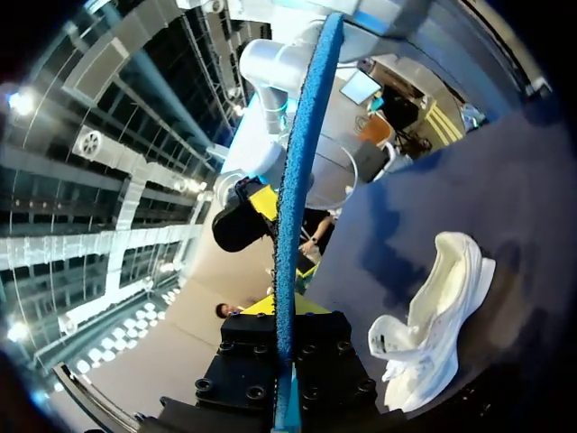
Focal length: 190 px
### What distance separates the insole at pixel (x=302, y=172) from the spot at (x=352, y=213) (metres)? Format: JSON
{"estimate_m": 0.88}

### Which sits closer to the camera, the spot at (x=352, y=213) or the insole at pixel (x=302, y=172), in this frame? Format: JSON
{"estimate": "insole at pixel (x=302, y=172)"}

### Is the spot at (x=233, y=150) further away from the camera than the spot at (x=203, y=190)? Format: JSON
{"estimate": false}

### I'm trying to tell which is farther from the camera, the spot at (x=208, y=225) or the spot at (x=150, y=115). Format: JSON
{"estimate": "spot at (x=150, y=115)"}

